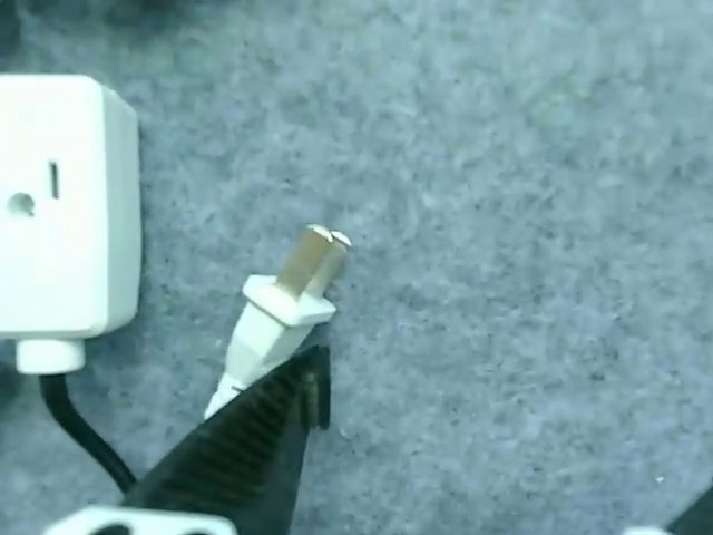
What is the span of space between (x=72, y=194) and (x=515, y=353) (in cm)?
10.2

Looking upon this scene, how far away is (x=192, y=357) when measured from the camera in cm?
11.9

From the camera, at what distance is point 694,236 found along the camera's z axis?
0.408 ft

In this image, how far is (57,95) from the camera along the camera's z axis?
0.091m

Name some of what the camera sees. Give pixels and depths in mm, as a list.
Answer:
- loose plug [284, 307]: 107 mm

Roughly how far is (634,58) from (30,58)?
135 millimetres

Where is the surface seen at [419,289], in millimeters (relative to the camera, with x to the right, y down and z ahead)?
(12, 5, 121)

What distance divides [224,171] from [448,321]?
0.208 feet

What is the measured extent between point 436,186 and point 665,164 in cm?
5.6

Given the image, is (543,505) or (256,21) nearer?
(256,21)

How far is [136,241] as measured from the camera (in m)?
0.109

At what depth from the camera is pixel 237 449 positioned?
89 millimetres

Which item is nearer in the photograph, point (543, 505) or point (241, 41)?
point (241, 41)

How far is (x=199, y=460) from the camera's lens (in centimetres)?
8.5

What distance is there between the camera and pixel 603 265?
0.124 metres

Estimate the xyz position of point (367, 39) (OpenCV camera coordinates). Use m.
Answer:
(0.000, -0.051, 0.112)

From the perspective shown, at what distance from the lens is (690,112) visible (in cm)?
12.0
